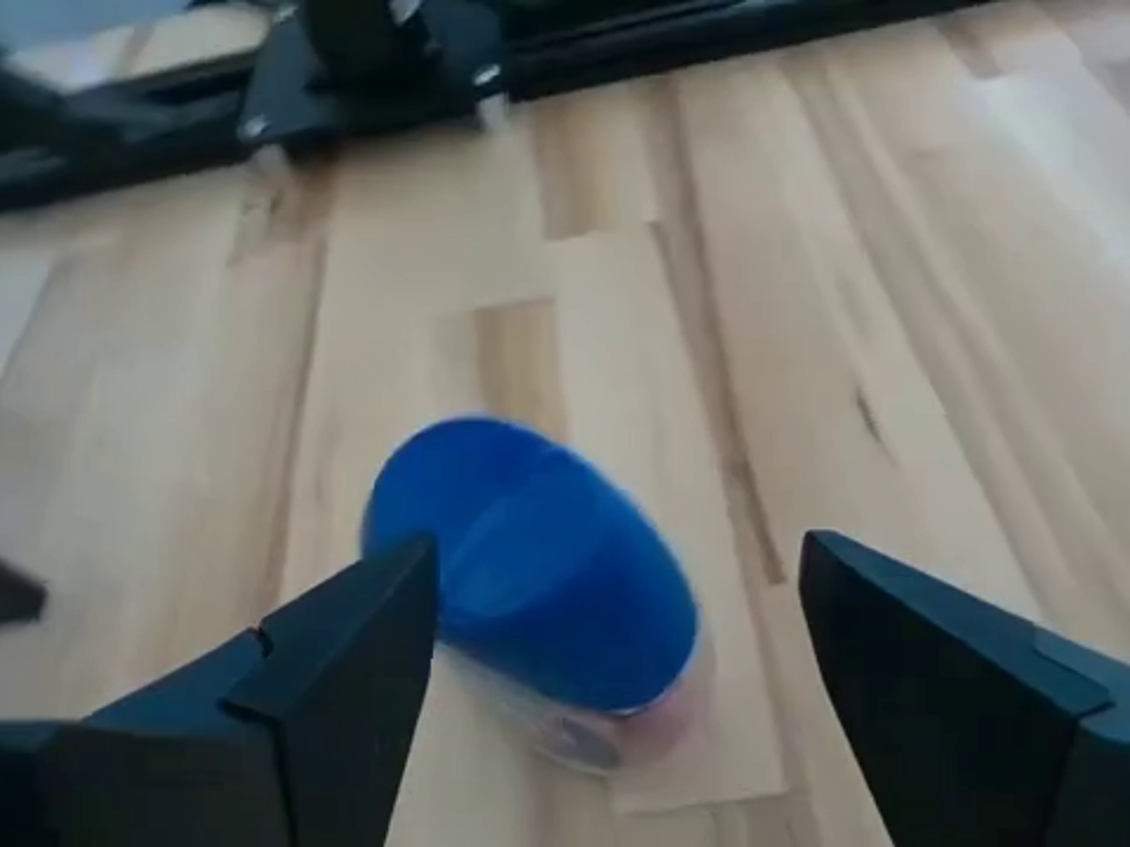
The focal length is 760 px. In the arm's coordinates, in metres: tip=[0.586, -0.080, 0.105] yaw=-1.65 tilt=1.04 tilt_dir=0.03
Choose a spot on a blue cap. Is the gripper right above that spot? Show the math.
Blue cap: pixel (526, 587)
Going straight down, the gripper lands at: (646, 630)
Error right in the picture ≈ -0.018 m
Error up in the picture ≈ 0.002 m
Picture right, in the arm's axes = (cos(yaw), sin(yaw)) = (cos(-1.65), sin(-1.65)) = (-0.079, -0.997)
Picture up, in the arm's axes = (-sin(yaw), cos(yaw)) = (0.997, -0.079)
Move = error right × picture right + error up × picture up = -0.018 × (-0.079, -0.997) + 0.002 × (0.997, -0.079) = (0.003, 0.018) m
Target = tip + move = (0.586, -0.080) + (0.003, 0.018) = (0.589, -0.062) m
Length of the move = √(0.003² + 0.018²) = 0.018 m
Lined up (within 0.02 m)? 0.018 < 0.02, so yes
